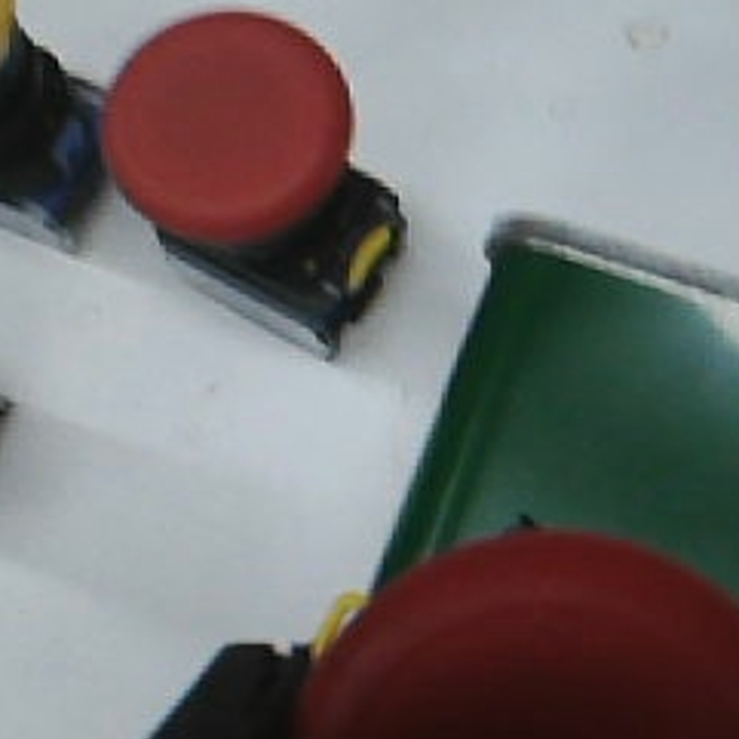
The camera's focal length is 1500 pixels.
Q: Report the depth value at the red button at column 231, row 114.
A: The red button at column 231, row 114 sits about 22.8 cm away.
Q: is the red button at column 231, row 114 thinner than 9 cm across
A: Yes.
